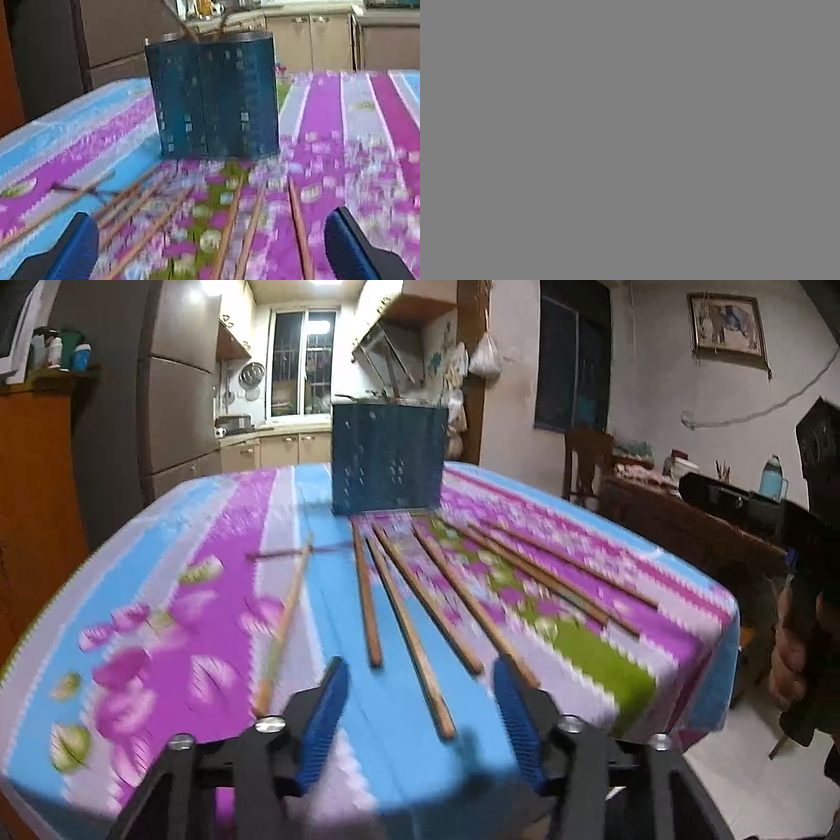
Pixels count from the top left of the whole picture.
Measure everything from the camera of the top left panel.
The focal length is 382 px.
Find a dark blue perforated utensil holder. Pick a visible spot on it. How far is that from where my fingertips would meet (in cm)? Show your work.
Where the fingertips would meet: pixel (215, 228), depth ≈ 12.9 cm
Dark blue perforated utensil holder: pixel (216, 95), depth ≈ 40.6 cm
Ahead = object depth - fingertip depth = 40.6 - 12.9 = 27.7 cm
Right of the fingertips ≈ 0.4 cm
Down from the fingertips ≈ -6.7 cm
Total distance = √(ahead² + right² + down²) = √(27.7² + 0.4² + (-6.7)²) = 28.5 cm
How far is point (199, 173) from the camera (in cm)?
41.2
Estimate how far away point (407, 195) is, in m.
0.31
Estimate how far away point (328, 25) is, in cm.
302.4
